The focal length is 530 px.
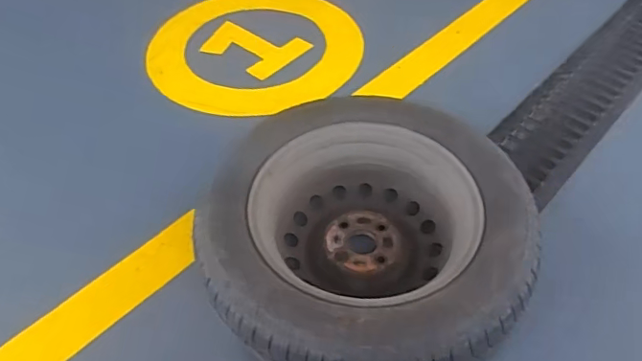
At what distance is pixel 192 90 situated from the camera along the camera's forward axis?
1.349 metres

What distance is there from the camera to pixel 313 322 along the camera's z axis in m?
0.731

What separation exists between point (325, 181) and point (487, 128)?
1.385 ft

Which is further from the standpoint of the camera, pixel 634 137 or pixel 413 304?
pixel 634 137

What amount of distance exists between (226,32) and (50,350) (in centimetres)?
97.6

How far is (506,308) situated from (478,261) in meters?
0.083

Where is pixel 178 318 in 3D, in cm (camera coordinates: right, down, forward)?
(-24.7, 23.9, 94.2)

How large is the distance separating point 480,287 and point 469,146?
0.939ft

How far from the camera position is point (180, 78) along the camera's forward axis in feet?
4.549

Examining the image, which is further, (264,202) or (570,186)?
(570,186)

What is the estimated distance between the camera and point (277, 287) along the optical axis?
76.3 centimetres

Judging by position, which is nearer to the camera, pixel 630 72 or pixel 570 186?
pixel 570 186

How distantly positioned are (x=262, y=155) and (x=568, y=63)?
2.942 ft

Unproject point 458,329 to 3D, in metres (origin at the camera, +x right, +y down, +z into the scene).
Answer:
(0.184, 0.200, 0.728)

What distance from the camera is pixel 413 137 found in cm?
100.0

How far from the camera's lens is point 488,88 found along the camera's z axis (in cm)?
130.7

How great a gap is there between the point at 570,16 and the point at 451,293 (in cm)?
111.4

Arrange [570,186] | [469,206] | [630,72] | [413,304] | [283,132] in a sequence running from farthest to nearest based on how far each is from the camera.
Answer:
[630,72] > [570,186] > [283,132] > [469,206] > [413,304]

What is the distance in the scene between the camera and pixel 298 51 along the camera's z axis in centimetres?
148.0

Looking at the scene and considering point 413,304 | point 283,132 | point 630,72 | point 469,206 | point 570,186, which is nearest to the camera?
point 413,304

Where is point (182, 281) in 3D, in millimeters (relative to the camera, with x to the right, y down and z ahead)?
(-247, 179, 963)

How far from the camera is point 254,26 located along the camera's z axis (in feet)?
5.094

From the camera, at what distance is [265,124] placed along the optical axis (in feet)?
3.269
